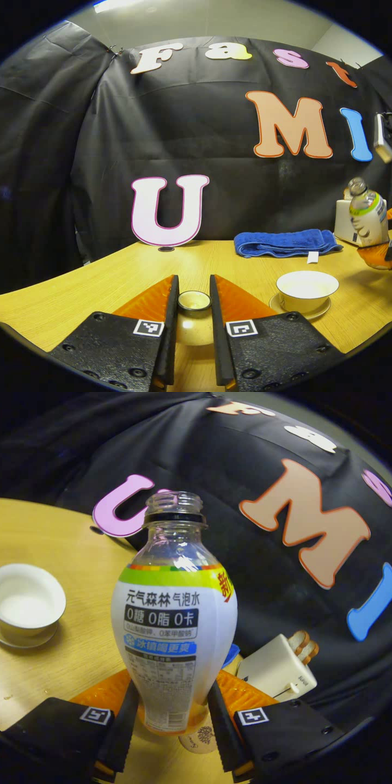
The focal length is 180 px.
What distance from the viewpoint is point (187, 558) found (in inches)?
2.78

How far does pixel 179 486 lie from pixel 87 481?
36.0 cm

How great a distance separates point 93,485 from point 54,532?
284 mm

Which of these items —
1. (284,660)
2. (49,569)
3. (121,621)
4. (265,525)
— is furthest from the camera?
(265,525)

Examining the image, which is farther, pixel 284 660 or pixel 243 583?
pixel 243 583

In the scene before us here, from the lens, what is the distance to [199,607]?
2.47 inches

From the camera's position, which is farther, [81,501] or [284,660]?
[81,501]

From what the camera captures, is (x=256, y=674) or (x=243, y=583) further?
(x=243, y=583)

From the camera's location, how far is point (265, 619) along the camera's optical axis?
509mm

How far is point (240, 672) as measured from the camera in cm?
36.9

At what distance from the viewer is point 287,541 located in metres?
0.444

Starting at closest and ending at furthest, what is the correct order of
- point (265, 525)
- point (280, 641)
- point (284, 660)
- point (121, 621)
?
point (121, 621) → point (284, 660) → point (280, 641) → point (265, 525)

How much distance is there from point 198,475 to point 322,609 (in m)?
0.620

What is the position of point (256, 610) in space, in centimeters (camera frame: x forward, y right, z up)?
(51.7, 18.8, -7.6)

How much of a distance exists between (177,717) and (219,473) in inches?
25.13

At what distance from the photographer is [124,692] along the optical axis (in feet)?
0.274

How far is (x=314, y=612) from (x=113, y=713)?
56.5 centimetres

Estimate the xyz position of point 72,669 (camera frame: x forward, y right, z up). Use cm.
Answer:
(13.9, -13.5, -10.4)

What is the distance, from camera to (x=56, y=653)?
140mm

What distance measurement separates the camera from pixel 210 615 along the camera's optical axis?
0.213ft

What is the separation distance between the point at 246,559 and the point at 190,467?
1.303ft

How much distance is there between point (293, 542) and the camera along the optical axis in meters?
0.438

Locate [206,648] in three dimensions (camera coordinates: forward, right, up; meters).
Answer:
(0.066, 0.005, -0.028)
